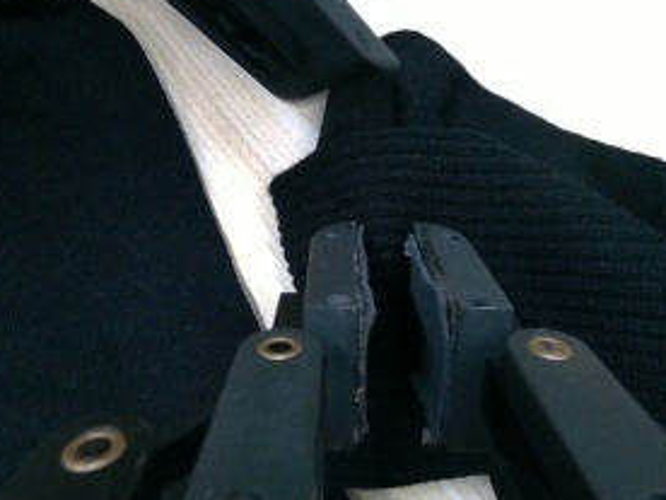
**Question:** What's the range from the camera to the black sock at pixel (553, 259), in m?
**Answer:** 0.096

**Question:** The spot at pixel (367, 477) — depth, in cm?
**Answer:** 9.6

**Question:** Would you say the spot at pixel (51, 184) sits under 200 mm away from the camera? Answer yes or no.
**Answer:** yes

